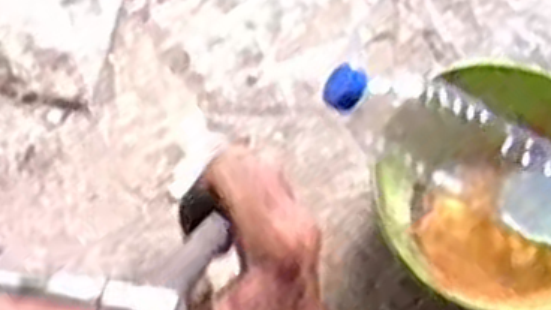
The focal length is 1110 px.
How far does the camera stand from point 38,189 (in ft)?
2.813

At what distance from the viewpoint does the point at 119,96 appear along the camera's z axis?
900 mm

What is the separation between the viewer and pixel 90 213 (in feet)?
2.792

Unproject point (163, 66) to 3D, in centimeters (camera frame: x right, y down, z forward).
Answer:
(-9.1, -7.2, 91.1)

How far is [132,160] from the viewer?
0.877m

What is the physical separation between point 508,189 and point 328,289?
149 mm

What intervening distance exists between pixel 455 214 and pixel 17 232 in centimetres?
33.0

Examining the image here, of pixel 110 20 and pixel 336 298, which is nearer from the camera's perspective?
pixel 336 298

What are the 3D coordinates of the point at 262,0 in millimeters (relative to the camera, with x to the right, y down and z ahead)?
(-11, -130, 945)

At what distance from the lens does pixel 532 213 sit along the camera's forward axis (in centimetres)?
80.6

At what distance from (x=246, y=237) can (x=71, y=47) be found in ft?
1.511

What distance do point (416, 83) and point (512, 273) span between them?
0.188 m

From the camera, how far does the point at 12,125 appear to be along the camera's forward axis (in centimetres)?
88.0

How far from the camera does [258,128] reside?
89.0 cm

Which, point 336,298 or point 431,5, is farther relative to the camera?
point 431,5

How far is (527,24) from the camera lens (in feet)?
3.071

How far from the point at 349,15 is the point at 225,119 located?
14.8 centimetres

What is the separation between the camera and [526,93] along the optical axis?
32.30 inches

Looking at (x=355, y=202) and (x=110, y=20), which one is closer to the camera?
(x=355, y=202)

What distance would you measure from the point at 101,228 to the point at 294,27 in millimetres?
238

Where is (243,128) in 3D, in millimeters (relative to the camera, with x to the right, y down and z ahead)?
(-26, -21, 888)
